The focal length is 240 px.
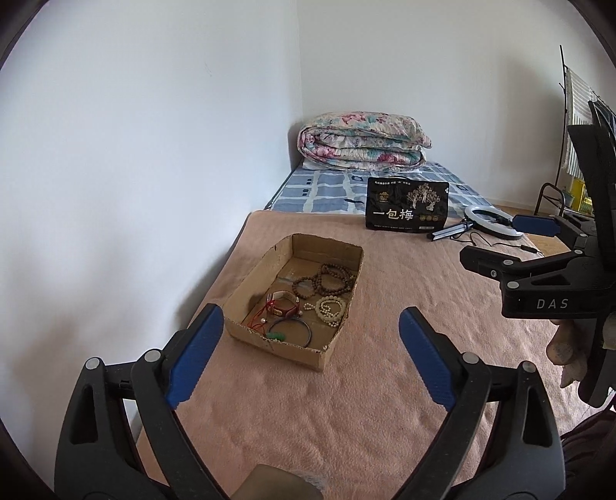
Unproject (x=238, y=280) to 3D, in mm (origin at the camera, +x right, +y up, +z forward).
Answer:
(-148, -80, 483)

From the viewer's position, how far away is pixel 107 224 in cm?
22.1

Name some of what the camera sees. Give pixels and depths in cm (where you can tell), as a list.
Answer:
- green charm (275,335)
- black snack bag (407,204): 60.4 cm
- shallow cardboard box (347,265): 50.4 cm
- folded floral quilt (362,140): 117.9 cm
- red cord (260,319)

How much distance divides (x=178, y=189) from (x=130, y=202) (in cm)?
11.9

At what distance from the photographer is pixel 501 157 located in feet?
4.749

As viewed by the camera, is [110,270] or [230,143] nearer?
[110,270]

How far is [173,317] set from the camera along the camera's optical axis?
0.362m

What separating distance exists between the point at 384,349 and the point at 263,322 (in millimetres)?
203

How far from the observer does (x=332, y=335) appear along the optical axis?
1.169ft

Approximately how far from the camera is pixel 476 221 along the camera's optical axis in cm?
64.5

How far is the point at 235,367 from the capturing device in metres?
0.314

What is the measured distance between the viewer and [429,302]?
1.343 feet

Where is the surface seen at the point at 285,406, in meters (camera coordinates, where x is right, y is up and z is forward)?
(-0.032, -0.221, 0.264)

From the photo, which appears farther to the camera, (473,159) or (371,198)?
(473,159)

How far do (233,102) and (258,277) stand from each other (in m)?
0.465

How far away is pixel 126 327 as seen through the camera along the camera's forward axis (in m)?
0.248

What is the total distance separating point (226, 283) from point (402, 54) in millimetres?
1828

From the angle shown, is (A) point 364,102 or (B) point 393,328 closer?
(B) point 393,328
